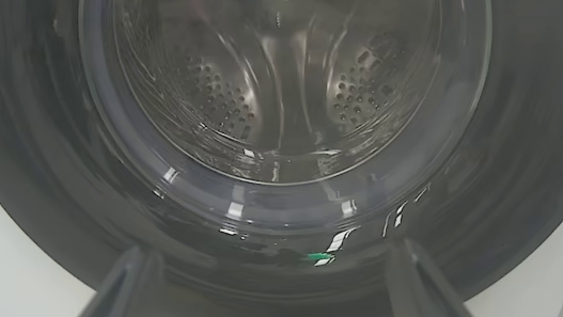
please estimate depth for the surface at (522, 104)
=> 38.3 cm
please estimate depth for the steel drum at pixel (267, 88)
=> 45.0 cm
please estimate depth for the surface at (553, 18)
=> 35.5 cm
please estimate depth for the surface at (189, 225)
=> 44.0 cm
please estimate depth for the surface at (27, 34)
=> 37.4 cm
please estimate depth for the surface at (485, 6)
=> 37.2 cm
